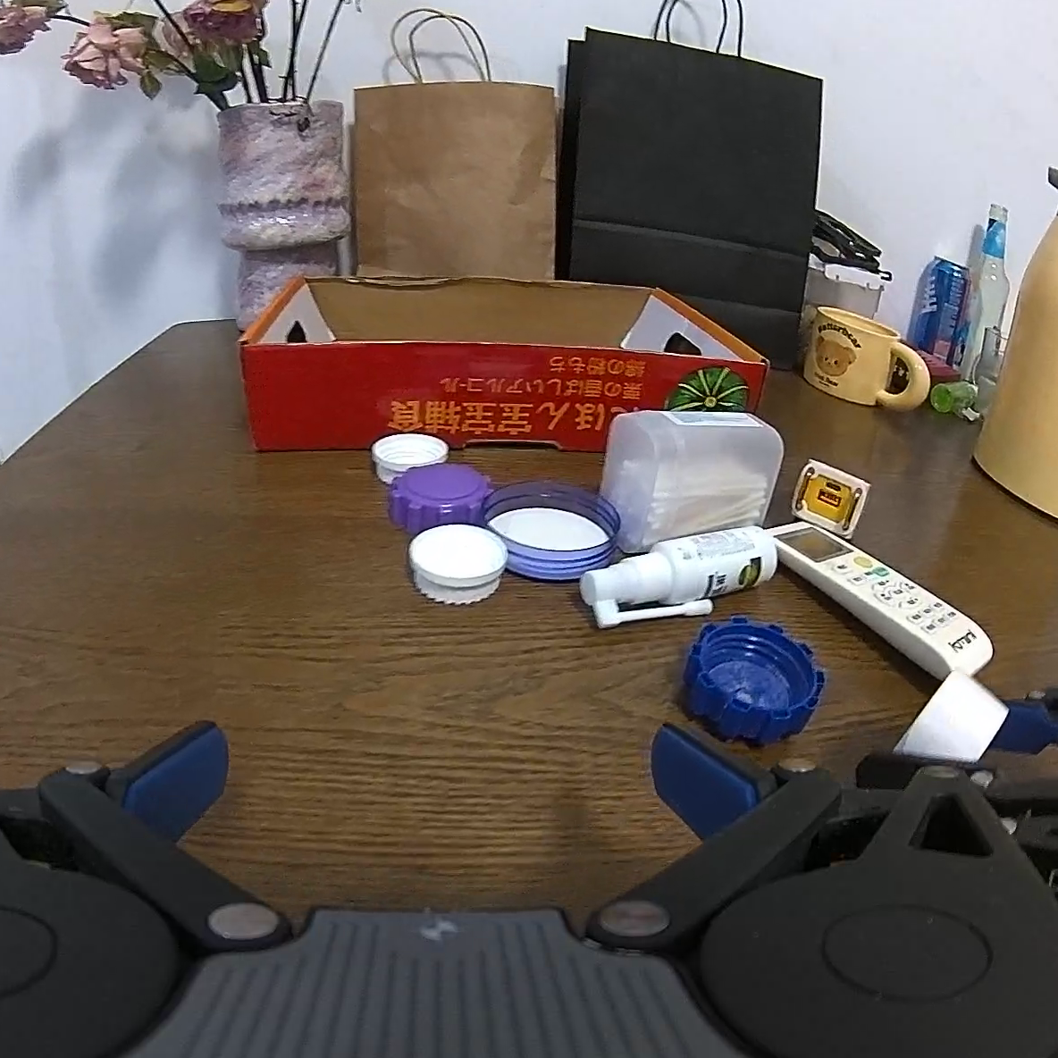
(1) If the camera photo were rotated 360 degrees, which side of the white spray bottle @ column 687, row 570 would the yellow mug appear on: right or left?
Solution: Right
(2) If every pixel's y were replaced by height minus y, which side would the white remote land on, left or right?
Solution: Right
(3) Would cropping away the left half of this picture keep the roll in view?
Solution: Yes
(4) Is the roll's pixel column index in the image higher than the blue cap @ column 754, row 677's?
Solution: Yes
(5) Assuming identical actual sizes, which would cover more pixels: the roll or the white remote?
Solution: The roll
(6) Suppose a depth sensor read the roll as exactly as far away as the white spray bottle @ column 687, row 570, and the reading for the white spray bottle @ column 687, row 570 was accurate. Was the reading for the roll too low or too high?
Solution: Too high
